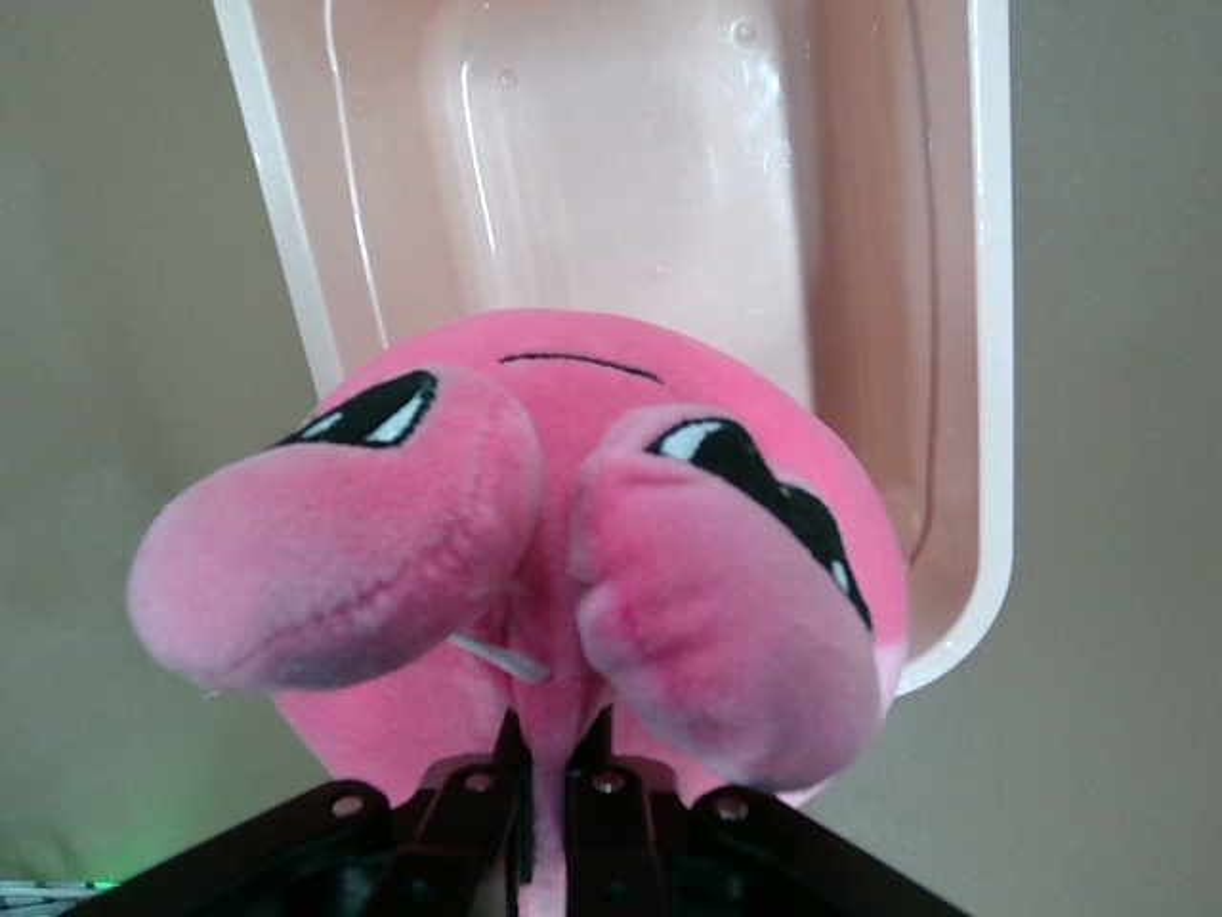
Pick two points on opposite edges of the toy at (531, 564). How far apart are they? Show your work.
True size: about 10.4 cm
Opposite edges: (308, 422), (846, 765)
Size in pixels = sqrt((846 - 308)^2 + (765 - 422)^2) = 638 px
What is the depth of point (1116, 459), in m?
0.388
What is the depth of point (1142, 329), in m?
0.367
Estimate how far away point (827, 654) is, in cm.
11.2
